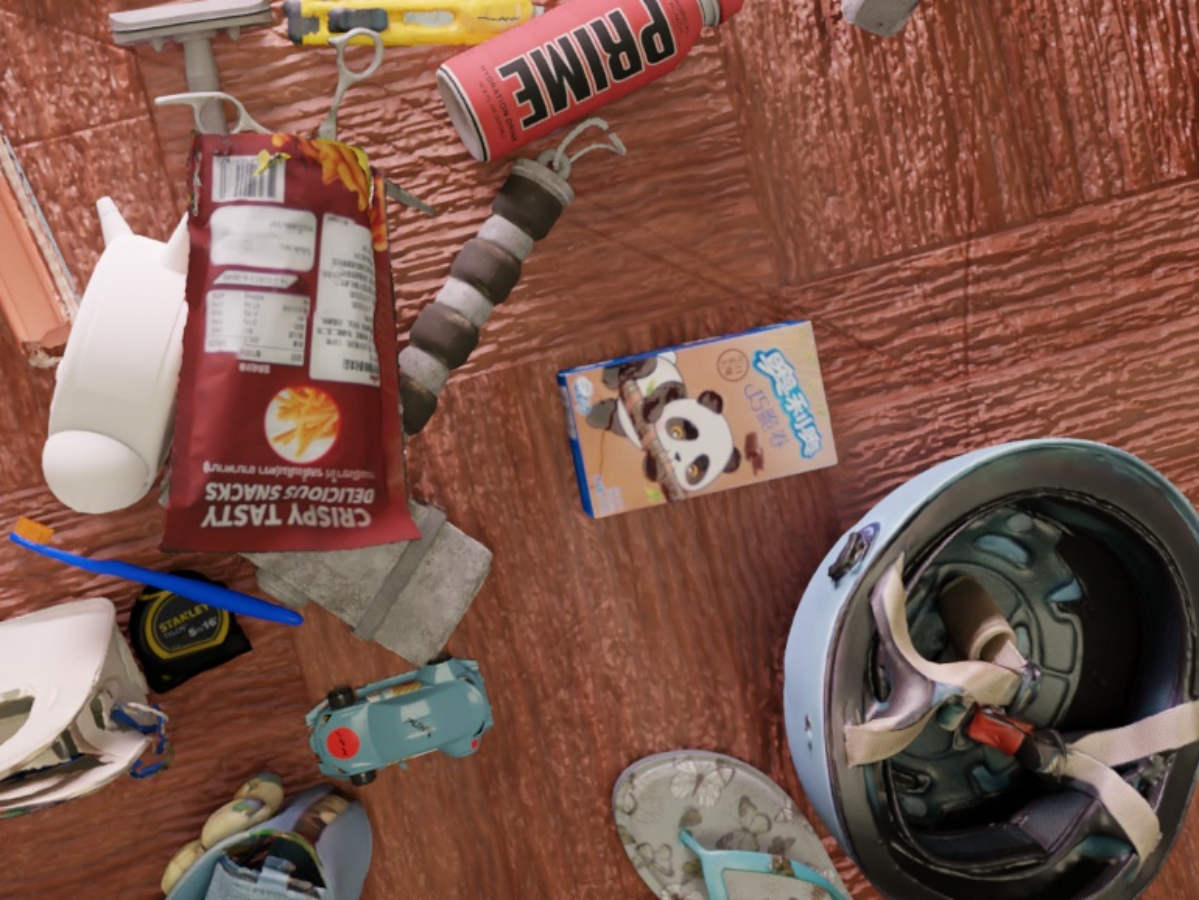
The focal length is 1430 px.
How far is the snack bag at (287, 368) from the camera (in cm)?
71.8
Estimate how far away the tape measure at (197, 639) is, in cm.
81.1
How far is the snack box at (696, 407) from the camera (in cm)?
83.9
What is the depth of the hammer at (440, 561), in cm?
80.6
